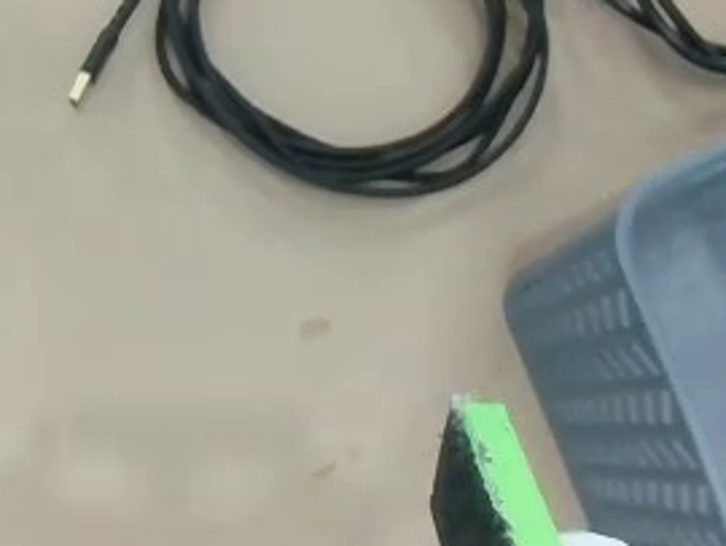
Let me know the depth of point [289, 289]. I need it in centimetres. approx. 40.3 cm
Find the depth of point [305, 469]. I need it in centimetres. approx. 39.3 cm
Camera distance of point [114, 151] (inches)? approx. 15.6 in
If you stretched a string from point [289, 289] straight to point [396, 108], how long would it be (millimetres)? approx. 94 mm
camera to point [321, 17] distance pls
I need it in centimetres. approx. 42.6 cm
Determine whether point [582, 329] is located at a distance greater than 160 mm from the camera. yep
